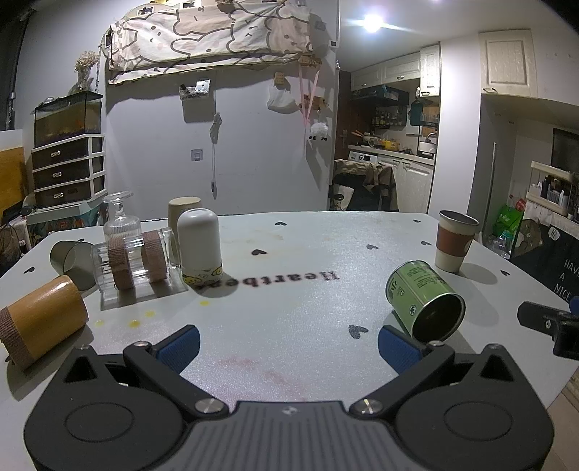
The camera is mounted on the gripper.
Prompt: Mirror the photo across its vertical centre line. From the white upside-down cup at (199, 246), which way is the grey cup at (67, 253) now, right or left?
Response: right

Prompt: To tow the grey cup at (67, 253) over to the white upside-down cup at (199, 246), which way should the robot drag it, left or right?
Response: right

